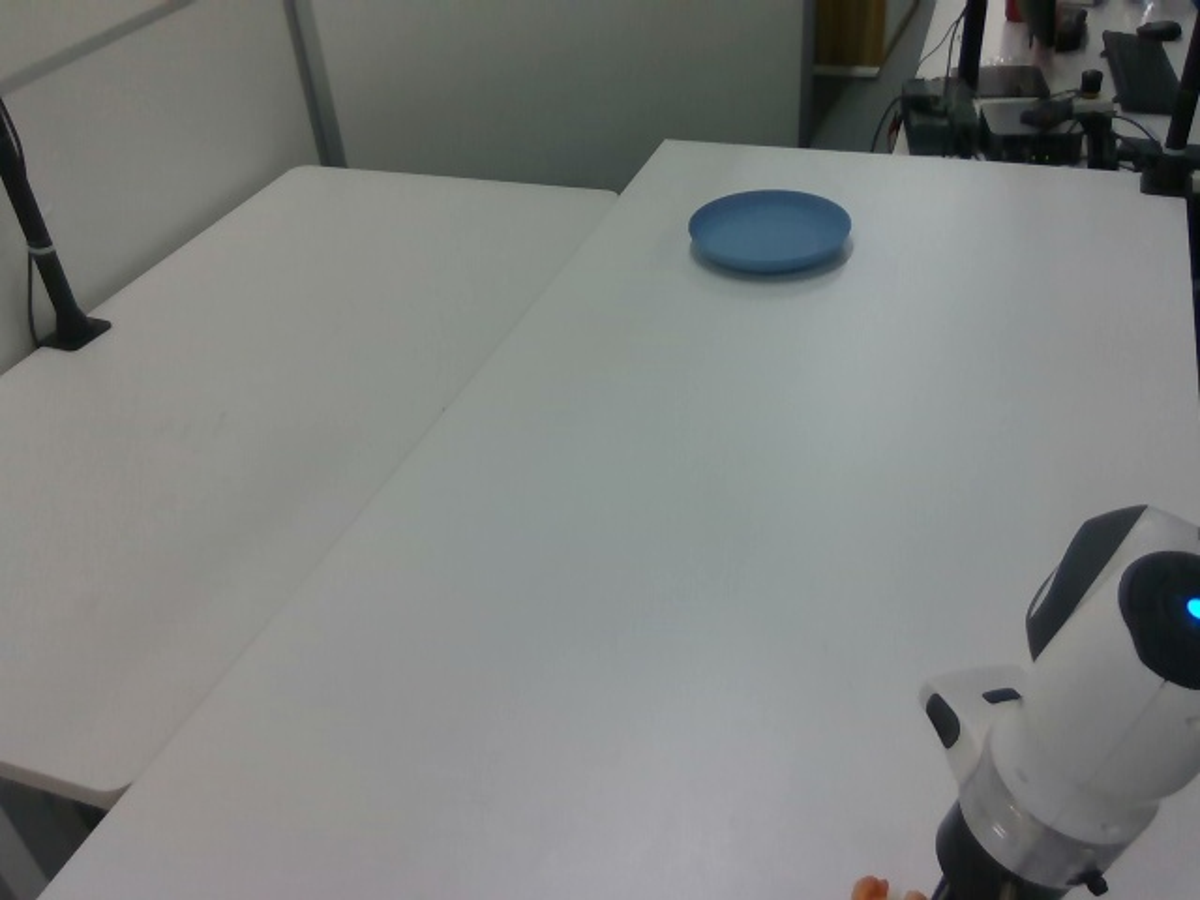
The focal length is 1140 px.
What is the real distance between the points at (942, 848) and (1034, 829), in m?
0.090
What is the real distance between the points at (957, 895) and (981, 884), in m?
0.024
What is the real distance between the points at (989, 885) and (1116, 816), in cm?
9.8
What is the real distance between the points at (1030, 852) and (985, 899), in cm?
6.1
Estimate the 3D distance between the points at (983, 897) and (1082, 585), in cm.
18.5
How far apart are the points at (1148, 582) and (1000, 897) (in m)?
0.210
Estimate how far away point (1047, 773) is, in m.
0.557
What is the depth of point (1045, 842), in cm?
57.1
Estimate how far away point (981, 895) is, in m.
0.625
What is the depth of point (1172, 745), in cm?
50.8
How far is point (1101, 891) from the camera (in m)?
0.578
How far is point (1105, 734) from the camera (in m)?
0.520
